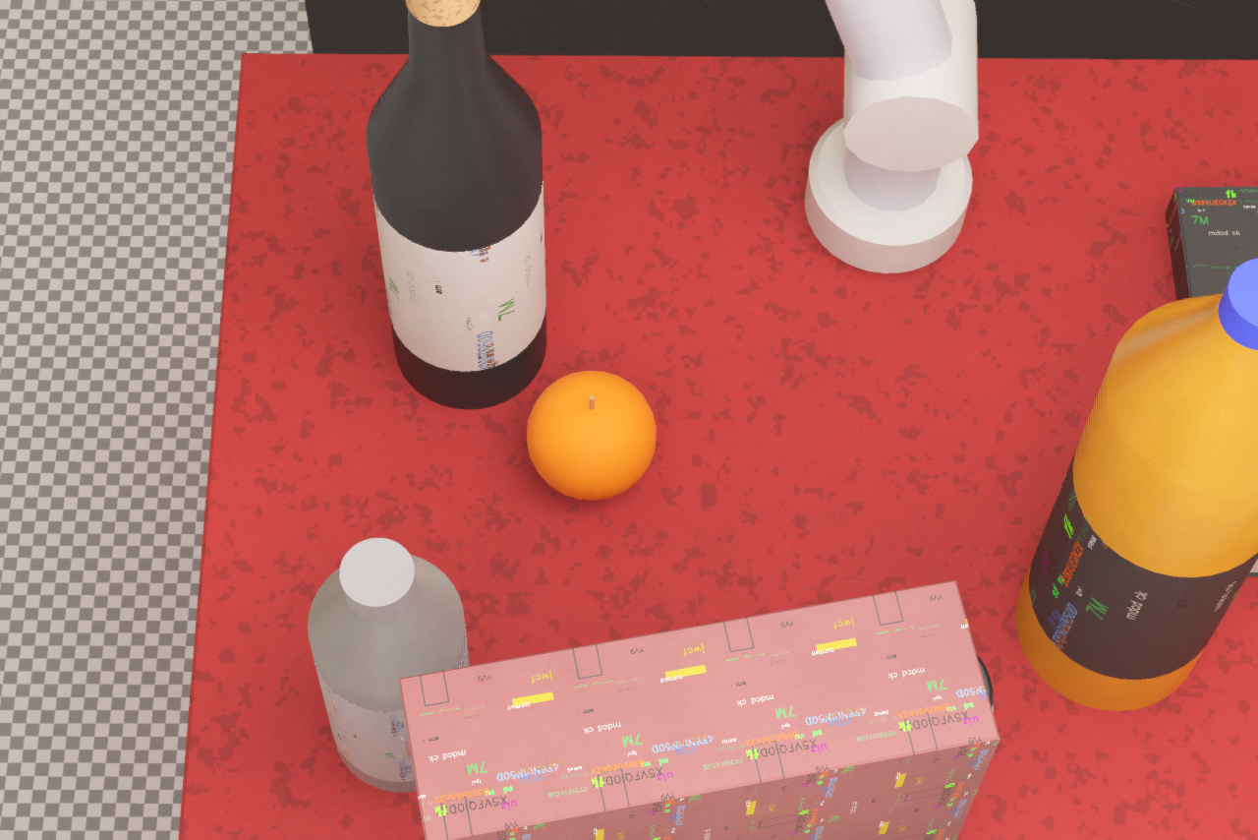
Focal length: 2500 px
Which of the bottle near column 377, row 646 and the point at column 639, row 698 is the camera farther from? the bottle near column 377, row 646
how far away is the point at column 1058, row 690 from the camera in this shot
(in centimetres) 116.5 cm
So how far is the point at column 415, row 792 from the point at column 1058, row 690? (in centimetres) 30.2 cm
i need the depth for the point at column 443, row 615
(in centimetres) 103.3 cm
